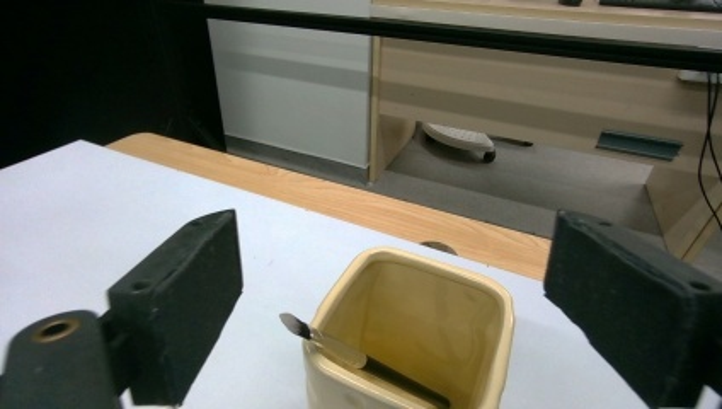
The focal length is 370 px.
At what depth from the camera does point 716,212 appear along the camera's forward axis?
3.654 feet

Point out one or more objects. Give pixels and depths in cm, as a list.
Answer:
- cup [416,339]: 22.6 cm

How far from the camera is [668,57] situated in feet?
2.473

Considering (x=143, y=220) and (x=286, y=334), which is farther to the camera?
(x=143, y=220)

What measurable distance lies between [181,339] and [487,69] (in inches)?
52.21

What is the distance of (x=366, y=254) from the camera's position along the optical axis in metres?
0.196

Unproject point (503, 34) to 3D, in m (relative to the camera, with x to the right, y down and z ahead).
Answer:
(0.341, -0.403, 0.877)

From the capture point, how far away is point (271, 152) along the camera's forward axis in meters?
1.796

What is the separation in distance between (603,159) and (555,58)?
3.429 ft

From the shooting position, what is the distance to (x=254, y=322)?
11.43 inches

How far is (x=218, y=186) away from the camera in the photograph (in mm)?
458

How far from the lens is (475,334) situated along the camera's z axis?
200 millimetres

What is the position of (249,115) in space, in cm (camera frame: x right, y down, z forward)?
(-53.2, -42.8, 177.7)

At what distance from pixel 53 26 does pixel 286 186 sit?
121.8cm

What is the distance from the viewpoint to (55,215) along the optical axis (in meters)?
0.403

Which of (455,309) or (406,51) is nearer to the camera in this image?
(455,309)

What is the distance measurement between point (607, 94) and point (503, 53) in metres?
0.330
